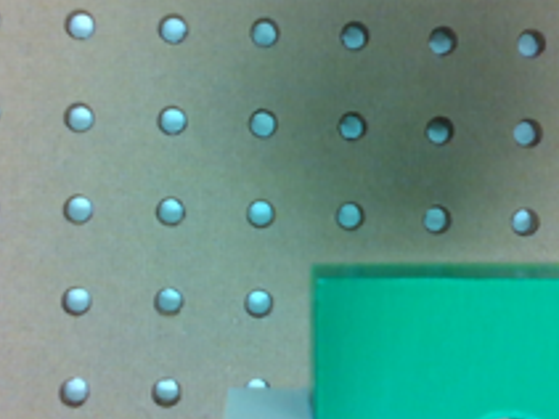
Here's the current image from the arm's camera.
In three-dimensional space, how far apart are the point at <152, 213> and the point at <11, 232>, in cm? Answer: about 3.9 centimetres
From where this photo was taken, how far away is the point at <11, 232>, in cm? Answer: about 22.9 centimetres
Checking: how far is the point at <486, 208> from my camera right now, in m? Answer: about 0.235 metres
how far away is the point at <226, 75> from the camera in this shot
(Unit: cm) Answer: about 23.0 centimetres
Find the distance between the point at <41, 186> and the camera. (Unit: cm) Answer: about 22.9 centimetres
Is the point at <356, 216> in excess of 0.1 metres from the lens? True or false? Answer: true
